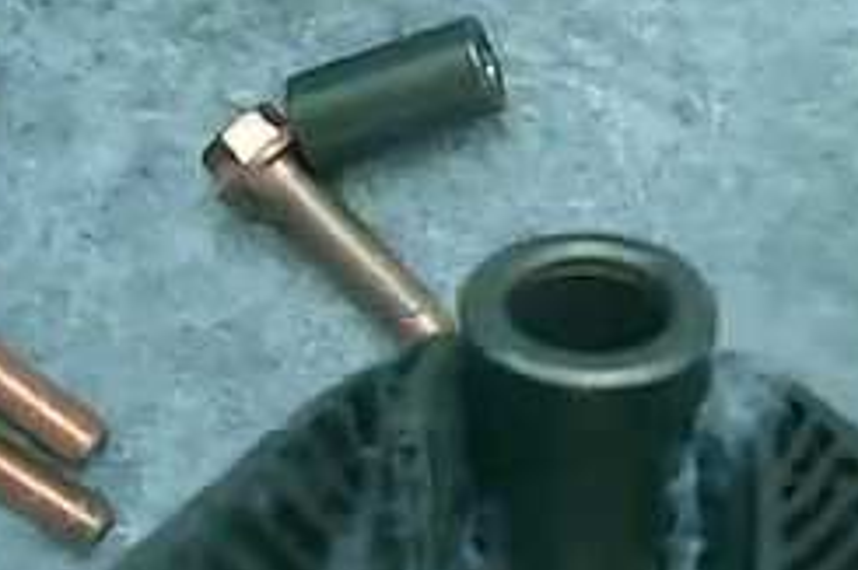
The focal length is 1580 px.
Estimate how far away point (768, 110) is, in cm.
27.8
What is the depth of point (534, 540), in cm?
11.5
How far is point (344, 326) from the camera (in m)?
0.282
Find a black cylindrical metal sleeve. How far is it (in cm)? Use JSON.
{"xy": [432, 78], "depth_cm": 26.5}
